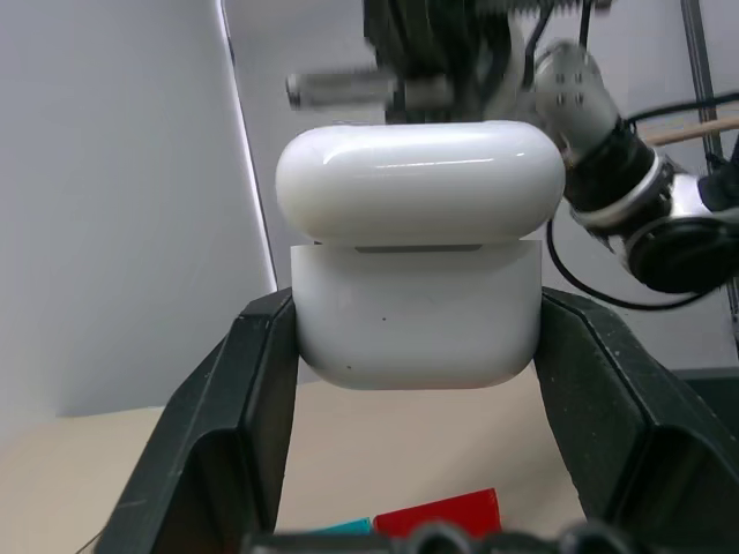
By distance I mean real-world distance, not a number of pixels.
[INFO] straight-line distance the spot at pixel (155, 429) to the spot at pixel (321, 330): 3cm
[INFO] extra camera distance the spot at pixel (321, 330) compared to the spot at pixel (707, 420): 3cm
[INFO] the spot at pixel (291, 381)–the spot at pixel (707, 420) distance: 7cm
[INFO] deeper object, the spot at pixel (572, 120) vs the spot at pixel (200, 369): the spot at pixel (572, 120)
[INFO] the spot at pixel (200, 369) to the spot at pixel (394, 286) straight line: 4cm
